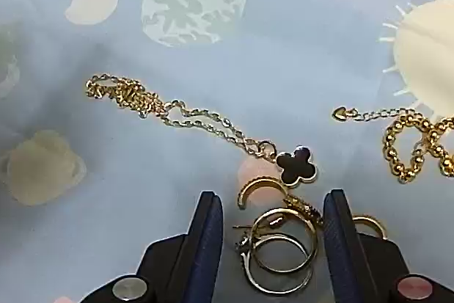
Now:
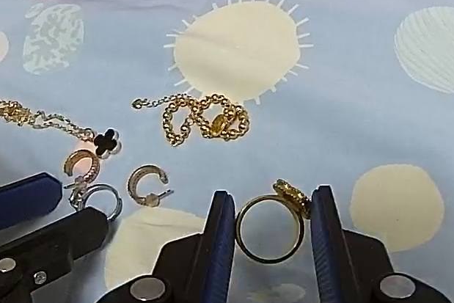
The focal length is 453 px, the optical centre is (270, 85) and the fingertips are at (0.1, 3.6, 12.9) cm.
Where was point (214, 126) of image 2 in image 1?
out of view
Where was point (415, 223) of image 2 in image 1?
out of view
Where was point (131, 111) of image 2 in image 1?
[331, 124]
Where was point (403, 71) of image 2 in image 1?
out of view
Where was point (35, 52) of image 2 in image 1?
[162, 14]
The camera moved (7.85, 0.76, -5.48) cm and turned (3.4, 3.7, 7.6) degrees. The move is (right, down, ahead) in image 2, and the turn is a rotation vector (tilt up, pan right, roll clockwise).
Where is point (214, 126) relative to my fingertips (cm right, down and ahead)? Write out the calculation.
In image 1: out of view, so can't triangulate
Depth ≈ 19.2 cm
Right of the camera = (x − centre x) × depth ÷ focal length = (214 − 270) × 19.2 ÷ 453 = -2.4 cm
Down from the camera = (y − centre y) × depth ÷ focal length = (126 − 85) × 19.2 ÷ 453 = 1.7 cm
From the fingertips = (right, down, depth) − fingertips = (-2.4, 1.7, 19.2) − (0.1, 3.6, 12.9) = (-2.5, -1.9, 6.3) cm
Between the fingers? no
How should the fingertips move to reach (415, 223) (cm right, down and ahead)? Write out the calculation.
In image 1: out of view, so can't triangulate
Depth ≈ 15.1 cm
Right of the camera ≈ 5.2 cm
Down from the camera ≈ 4.9 cm
From the fingertips = (right, down, depth) − fingertips = (5.2, 4.9, 15.1) − (0.1, 3.6, 12.9) = (5.1, 1.3, 2.2) cm
Between the fingers? no
